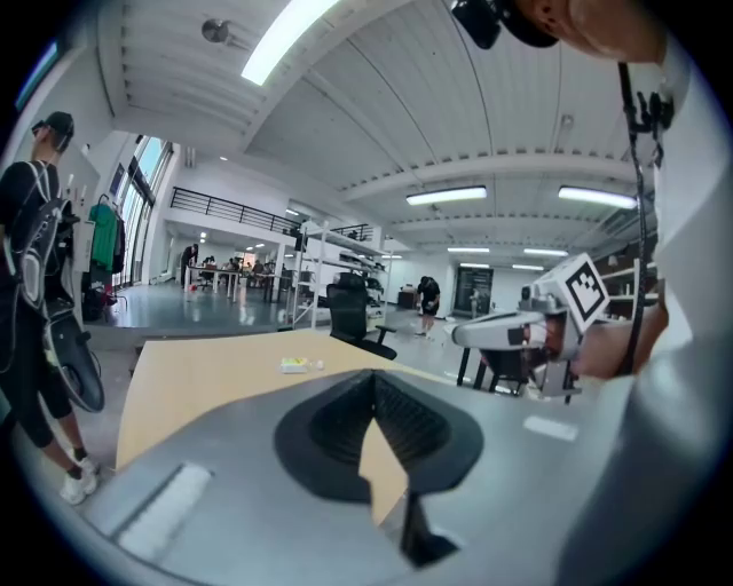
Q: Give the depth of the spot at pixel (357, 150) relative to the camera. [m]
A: 1.811 m
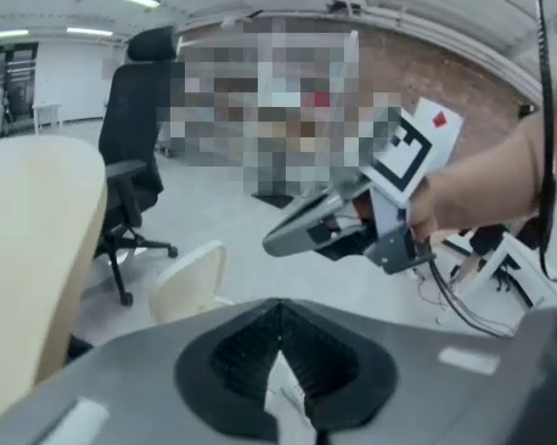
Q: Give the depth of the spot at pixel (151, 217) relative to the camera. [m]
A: 1.125 m
